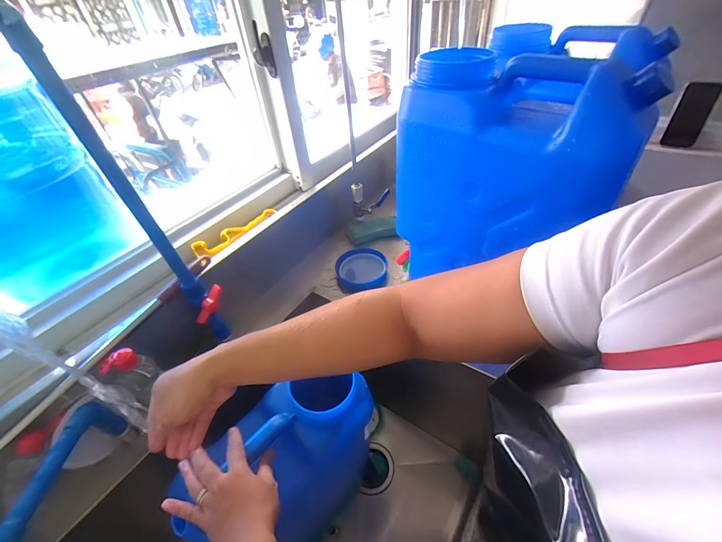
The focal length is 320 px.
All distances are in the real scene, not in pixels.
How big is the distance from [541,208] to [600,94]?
132 mm

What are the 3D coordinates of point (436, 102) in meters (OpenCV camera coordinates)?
(0.105, -0.234, 0.440)

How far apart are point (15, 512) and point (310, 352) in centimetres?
37.5

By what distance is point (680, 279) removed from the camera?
0.163 m

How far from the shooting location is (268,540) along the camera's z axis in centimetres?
33.7

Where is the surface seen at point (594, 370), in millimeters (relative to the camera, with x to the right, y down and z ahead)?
(156, 67, 211)

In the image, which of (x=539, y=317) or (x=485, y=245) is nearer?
(x=539, y=317)

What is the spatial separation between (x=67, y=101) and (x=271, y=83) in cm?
40.5

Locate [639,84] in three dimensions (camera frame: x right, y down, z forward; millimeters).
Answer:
(298, -199, 338)

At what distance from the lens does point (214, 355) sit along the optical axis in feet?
1.098

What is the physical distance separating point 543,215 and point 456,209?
0.122 meters

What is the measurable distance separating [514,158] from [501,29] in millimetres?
388

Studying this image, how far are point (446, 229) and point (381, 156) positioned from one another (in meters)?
0.491

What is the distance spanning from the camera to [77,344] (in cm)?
51.1

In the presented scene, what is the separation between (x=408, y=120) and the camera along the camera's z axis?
0.471 meters

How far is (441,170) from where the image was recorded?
0.474m

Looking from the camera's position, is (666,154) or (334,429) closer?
(334,429)

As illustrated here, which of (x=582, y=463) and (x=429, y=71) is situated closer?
(x=582, y=463)

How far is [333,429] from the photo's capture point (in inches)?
19.88

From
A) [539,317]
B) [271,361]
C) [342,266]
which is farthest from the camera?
[342,266]

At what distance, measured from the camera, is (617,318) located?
0.187 meters

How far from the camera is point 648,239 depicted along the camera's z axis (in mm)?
179

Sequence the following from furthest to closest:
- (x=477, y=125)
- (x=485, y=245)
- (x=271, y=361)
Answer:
(x=485, y=245) → (x=477, y=125) → (x=271, y=361)
